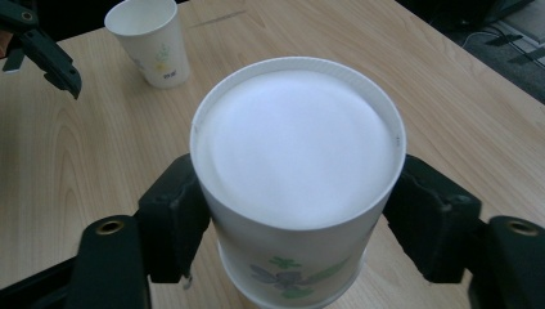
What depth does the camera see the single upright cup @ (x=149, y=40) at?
Roughly 275 millimetres.
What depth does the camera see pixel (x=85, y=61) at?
Roughly 373 millimetres.
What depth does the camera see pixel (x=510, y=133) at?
Roughly 278 millimetres.
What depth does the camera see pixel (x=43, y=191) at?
Roughly 271 millimetres.
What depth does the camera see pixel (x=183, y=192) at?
Roughly 70 millimetres.
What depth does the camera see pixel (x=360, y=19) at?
Roughly 389 millimetres.
